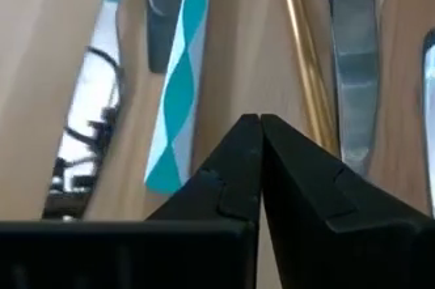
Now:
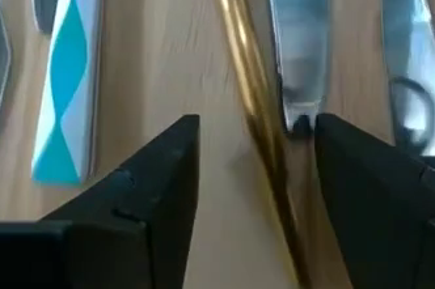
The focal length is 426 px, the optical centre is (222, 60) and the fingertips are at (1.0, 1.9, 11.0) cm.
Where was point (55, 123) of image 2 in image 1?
[167, 146]
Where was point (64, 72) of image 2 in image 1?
[175, 109]
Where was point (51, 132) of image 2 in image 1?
[163, 152]
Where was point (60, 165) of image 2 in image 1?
[169, 178]
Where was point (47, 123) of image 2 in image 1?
[160, 146]
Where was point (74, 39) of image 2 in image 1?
[183, 84]
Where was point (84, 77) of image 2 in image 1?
[190, 113]
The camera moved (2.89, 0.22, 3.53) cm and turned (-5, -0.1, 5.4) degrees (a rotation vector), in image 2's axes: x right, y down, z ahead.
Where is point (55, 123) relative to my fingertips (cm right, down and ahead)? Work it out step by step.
Same point in image 1: (167, 146)
Lens distortion: small
With the camera's turn undone = (167, 146) rotated by (5, 0.1, -5.4) degrees = (175, 113)
Shift in x = 175 − 55 = 120 px
Pixels from centre = 175 − 222 = -47 px
Depth = (focal length × move right − pixels from centre × move ahead) / shift = (426 × 2.89 − (-47) × 3.53) / 120 = (1231.14 − (-165.91)) / 120 = 1397.05 / 120 = 11.6 cm
Right of the camera = (x − centre x) × depth / focal length = (55 − 222) × 11.6 / 426 = -4.5 cm
Down from the camera = (y − centre y) × depth / focal length = (123 − 60) × 11.6 / 426 = 1.7 cm
Offset = (right, down, depth) − fingertips = (-4.5, 1.7, 11.6) − (1.0, 1.9, 11.0) = (-5.5, -0.2, 0.6) cm
Would the fingertips close on that exact spot? no
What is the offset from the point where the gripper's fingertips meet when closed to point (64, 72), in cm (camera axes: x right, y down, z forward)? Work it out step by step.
Same point in image 1: (175, 109)
Lens distortion: small
With the camera's turn undone = (175, 109) rotated by (5, 0.1, -5.4) degrees = (179, 76)
Shift in x = 179 − 64 = 115 px
Pixels from centre = 179 − 222 = -43 px
Depth = (focal length × move right − pixels from centre × move ahead) / shift = (426 × 2.89 − (-43) × 3.53) / 115 = (1231.14 − (-151.79)) / 115 = 1382.93 / 115 = 12.0 cm
Right of the camera = (x − centre x) × depth / focal length = (64 − 222) × 12.0 / 426 = -4.5 cm
Down from the camera = (y − centre y) × depth / focal length = (72 − 60) × 12.0 / 426 = 0.3 cm
Offset = (right, down, depth) − fingertips = (-4.5, 0.3, 12.0) − (1.0, 1.9, 11.0) = (-5.5, -1.6, 1.0) cm
Would the fingertips close on that exact spot? no
